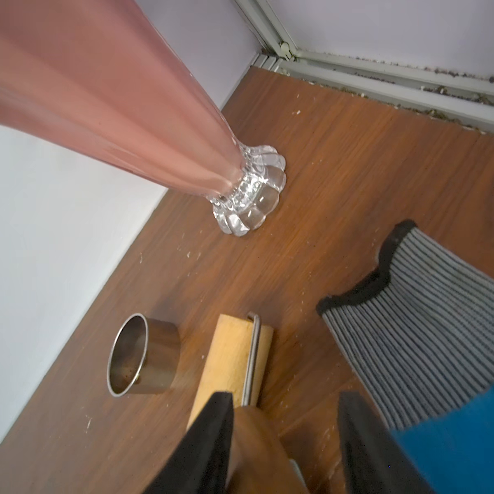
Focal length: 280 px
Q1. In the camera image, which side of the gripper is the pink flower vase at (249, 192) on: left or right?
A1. left

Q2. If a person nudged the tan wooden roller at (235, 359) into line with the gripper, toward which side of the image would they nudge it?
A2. right

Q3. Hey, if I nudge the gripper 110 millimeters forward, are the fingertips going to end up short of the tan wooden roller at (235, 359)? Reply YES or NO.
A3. NO

